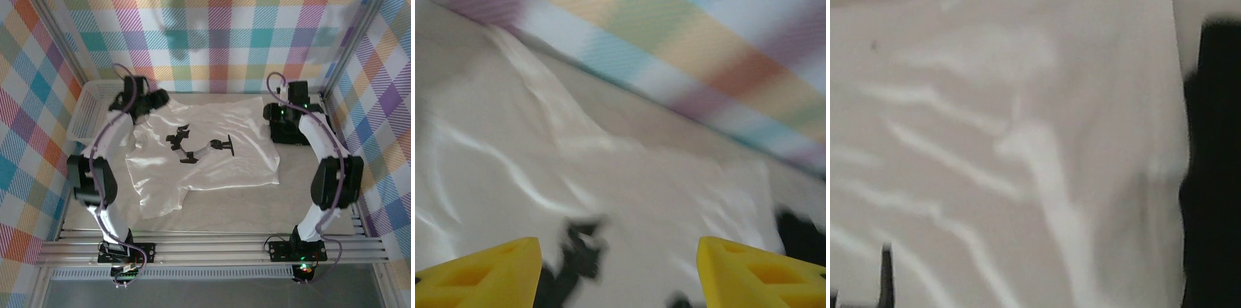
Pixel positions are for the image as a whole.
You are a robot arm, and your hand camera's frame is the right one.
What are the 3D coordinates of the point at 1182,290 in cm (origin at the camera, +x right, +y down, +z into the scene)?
(8.1, 7.5, 25.0)

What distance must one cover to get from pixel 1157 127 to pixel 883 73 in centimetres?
20.5

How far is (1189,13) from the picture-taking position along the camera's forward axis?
0.295 m

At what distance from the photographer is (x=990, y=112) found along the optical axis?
313 mm

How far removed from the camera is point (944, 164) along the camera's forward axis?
0.311m

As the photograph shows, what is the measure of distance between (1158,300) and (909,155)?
7.46 inches

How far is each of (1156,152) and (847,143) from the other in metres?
0.220

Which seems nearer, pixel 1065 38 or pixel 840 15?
pixel 1065 38

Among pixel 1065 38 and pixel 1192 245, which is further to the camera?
pixel 1065 38

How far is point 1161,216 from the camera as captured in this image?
264 mm

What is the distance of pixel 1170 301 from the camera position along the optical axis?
250 mm

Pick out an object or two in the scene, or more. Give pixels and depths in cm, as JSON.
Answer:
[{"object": "shirt", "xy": [956, 126], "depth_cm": 31.7}]

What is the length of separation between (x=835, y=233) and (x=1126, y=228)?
7.96 inches

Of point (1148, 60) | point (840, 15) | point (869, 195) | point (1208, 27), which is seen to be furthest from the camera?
point (840, 15)

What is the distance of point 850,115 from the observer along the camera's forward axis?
0.344 meters

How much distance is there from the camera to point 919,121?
0.326 metres

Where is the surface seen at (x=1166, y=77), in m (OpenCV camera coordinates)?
(0.081, -0.047, 0.287)

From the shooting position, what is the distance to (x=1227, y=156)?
0.230 metres
